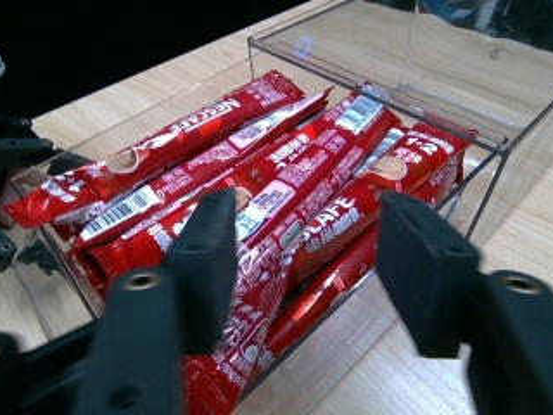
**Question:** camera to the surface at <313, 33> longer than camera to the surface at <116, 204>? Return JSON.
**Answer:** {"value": true}

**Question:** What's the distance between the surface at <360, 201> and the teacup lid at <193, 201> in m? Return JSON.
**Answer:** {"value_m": null}

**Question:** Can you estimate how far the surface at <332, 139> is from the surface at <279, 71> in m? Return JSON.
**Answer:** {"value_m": 0.075}

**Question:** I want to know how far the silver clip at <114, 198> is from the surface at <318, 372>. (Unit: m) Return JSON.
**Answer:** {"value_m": null}

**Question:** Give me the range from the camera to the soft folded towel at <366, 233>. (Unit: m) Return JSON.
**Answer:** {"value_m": null}

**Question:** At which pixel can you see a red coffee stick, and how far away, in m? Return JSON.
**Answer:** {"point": [171, 144], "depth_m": 0.169}

